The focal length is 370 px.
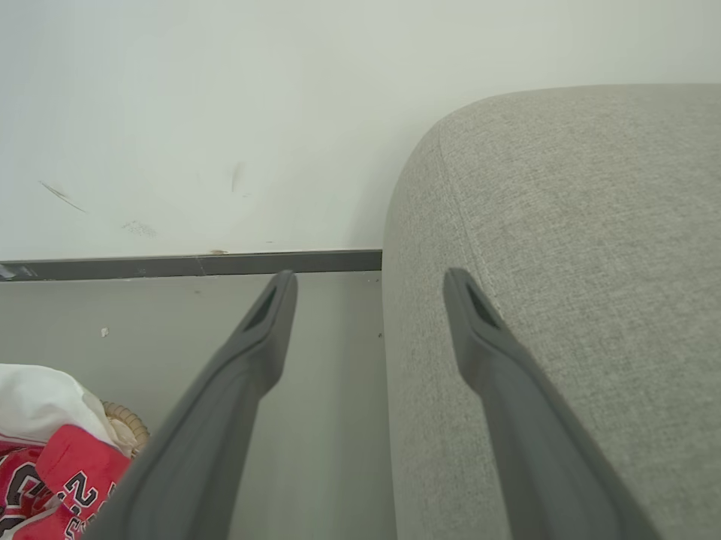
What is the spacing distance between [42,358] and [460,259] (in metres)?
0.62

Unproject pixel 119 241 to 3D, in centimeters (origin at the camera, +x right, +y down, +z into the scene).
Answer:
(-36.8, -4.4, 56.2)

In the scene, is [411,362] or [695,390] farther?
[411,362]

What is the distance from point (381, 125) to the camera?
0.42m

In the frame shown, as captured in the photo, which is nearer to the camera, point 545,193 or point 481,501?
point 481,501

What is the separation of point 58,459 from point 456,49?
522mm

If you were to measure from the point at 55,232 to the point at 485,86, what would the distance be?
629mm

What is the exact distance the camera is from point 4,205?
509 millimetres

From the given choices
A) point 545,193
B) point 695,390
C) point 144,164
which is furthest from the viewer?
point 144,164

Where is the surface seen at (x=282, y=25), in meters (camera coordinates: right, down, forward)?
(-0.073, -0.231, 0.347)

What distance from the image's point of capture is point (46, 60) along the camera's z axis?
1.206 ft

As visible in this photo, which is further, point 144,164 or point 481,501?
point 144,164

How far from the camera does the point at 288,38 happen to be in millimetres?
355

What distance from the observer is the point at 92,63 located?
371 mm

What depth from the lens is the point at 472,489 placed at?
0.14m

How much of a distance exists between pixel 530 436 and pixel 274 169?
1.489ft

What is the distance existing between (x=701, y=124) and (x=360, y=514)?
1.390 ft

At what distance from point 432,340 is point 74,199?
1.800ft

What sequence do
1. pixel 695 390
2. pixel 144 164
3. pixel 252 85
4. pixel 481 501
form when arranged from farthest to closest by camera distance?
pixel 144 164 → pixel 252 85 → pixel 481 501 → pixel 695 390

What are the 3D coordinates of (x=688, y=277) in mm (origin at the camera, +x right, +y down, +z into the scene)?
(117, 3, 134)

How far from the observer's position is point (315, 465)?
0.42 m

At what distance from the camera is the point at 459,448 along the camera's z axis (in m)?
0.15

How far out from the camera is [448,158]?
0.789 ft
